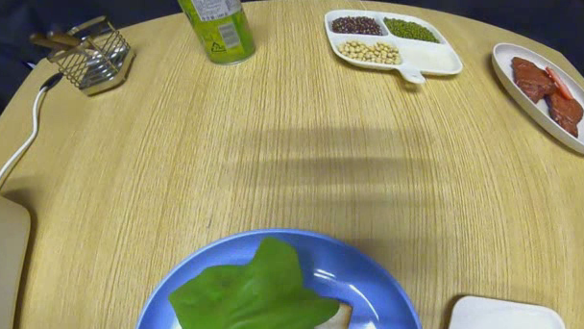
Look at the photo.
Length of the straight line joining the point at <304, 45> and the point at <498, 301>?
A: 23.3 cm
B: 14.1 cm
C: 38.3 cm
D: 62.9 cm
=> C
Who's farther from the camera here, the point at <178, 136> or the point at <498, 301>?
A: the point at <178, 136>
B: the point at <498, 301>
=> A
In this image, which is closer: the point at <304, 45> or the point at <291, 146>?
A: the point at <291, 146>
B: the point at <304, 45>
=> A
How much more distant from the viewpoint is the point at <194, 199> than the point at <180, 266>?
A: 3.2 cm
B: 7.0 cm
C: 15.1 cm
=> B
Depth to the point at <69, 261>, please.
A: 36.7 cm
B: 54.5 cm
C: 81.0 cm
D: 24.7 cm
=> D
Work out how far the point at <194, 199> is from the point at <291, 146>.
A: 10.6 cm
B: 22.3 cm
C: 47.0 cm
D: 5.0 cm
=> A
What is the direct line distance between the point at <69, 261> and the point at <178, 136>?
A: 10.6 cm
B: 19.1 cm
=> B
